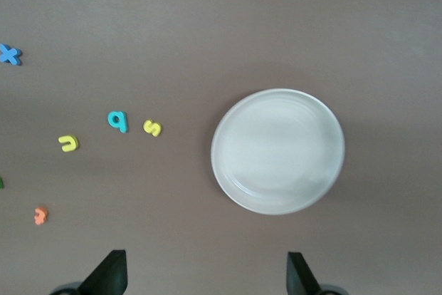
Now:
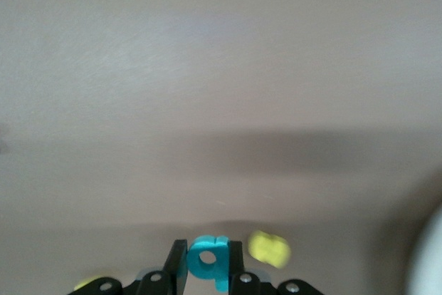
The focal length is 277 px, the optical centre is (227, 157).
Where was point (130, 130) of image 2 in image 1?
[88, 62]
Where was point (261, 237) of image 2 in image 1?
[150, 122]
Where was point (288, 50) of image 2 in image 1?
[164, 31]
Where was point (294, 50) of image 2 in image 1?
[167, 31]
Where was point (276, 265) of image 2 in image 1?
[156, 136]
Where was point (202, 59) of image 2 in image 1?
[123, 31]
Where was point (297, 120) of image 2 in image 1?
[168, 66]
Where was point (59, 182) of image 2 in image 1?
[53, 84]
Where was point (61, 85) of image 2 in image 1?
[55, 35]
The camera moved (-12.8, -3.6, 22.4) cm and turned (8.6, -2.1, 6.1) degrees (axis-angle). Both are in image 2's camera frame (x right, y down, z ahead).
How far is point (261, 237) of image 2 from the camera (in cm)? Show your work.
In image 1: (150, 122)
Lens distortion: small
Corrected for the turn = (150, 122) rotated by (-8.6, 2.1, -6.1) degrees = (160, 172)
Shift in x = 160 - 261 = -101 px
Pixels from centre = 160 - 227 = -67 px
Depth = (focal length × move right - pixels from centre × move ahead) / shift = (277 × (-12.8) - (-67) × 22.4) / (-101) = (-3545.6 - (-1500.8)) / (-101) = -2044.8 / (-101) = 20.2 cm
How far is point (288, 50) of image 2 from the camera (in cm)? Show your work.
In image 1: (164, 31)
Lens distortion: small
Corrected for the turn = (164, 31) rotated by (-8.6, 2.1, -6.1) degrees = (167, 85)
Shift in x = 167 - 288 = -121 px
Pixels from centre = 167 - 227 = -60 px
Depth = (focal length × move right - pixels from centre × move ahead) / shift = (277 × (-12.8) - (-60) × 22.4) / (-121) = (-3545.6 - (-1344)) / (-121) = -2201.6 / (-121) = 18.2 cm
